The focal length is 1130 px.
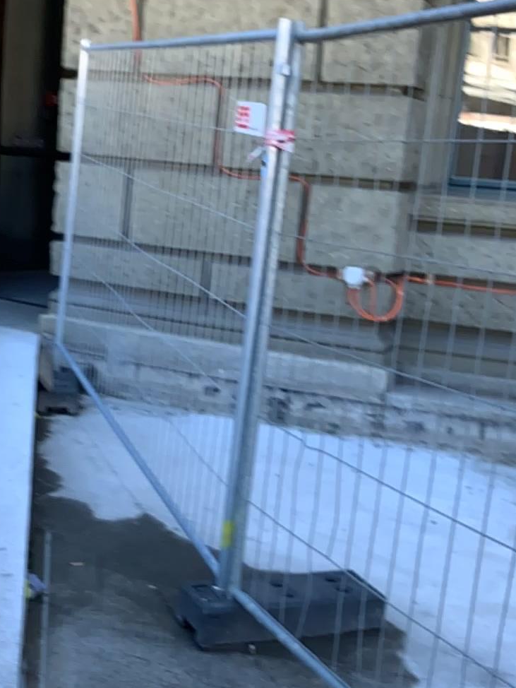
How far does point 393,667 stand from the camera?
360 centimetres

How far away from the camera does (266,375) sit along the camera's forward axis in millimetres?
3598

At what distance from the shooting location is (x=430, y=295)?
111 inches

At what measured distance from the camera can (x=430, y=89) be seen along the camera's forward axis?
282 cm

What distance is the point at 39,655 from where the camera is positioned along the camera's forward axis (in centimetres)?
342

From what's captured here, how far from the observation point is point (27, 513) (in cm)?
449

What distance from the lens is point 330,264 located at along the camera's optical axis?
126 inches

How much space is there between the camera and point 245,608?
3845 mm

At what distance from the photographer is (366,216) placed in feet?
10.00

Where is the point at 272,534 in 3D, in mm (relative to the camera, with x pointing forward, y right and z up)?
(4629, 55, -774)
